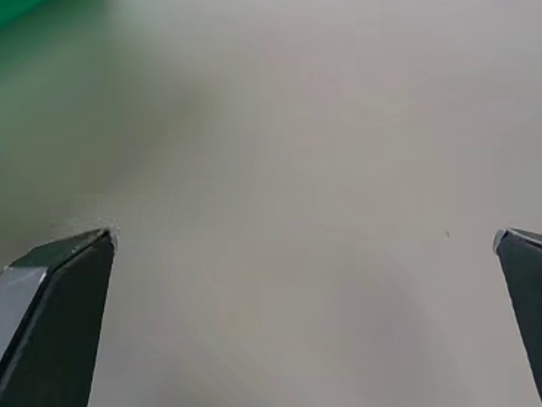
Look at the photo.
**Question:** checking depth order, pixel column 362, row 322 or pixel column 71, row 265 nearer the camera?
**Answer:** pixel column 71, row 265

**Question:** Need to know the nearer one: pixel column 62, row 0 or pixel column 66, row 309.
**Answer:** pixel column 66, row 309

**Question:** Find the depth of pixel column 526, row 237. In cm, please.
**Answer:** about 9.6cm

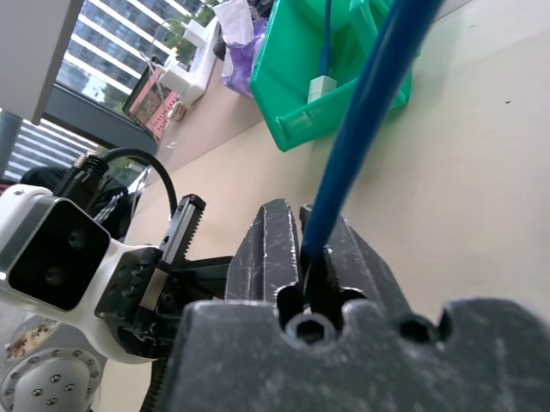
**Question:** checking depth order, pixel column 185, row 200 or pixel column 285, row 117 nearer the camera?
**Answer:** pixel column 185, row 200

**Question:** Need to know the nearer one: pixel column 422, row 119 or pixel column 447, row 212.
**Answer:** pixel column 447, row 212

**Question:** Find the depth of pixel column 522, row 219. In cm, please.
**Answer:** about 15.7cm

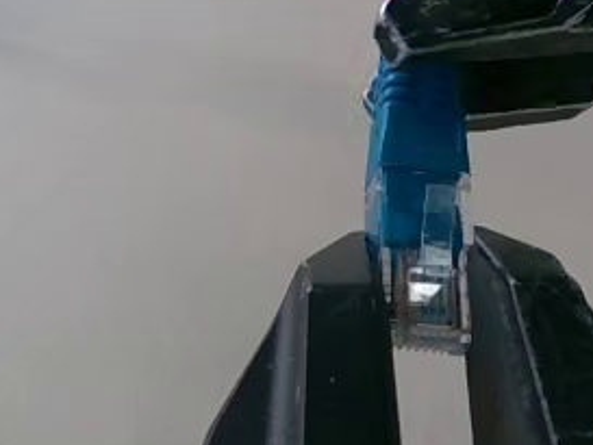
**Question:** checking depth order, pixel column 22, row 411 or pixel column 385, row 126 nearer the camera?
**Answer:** pixel column 385, row 126

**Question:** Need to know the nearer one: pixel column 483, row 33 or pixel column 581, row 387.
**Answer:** pixel column 581, row 387

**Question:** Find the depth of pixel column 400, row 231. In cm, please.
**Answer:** about 9.2cm

